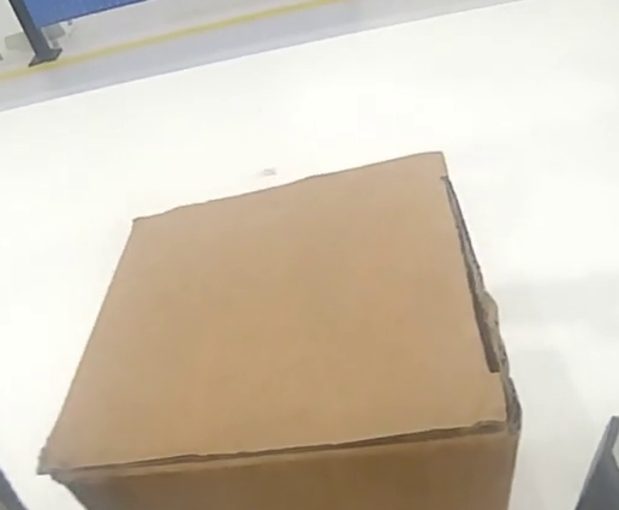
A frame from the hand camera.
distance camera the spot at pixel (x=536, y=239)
0.251 m
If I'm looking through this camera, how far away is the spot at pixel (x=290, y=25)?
2.792 m
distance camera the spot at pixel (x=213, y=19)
3.090 m
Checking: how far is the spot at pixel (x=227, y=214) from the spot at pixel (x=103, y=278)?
0.161 m
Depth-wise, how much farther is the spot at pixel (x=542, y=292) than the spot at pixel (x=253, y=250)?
0.088 m
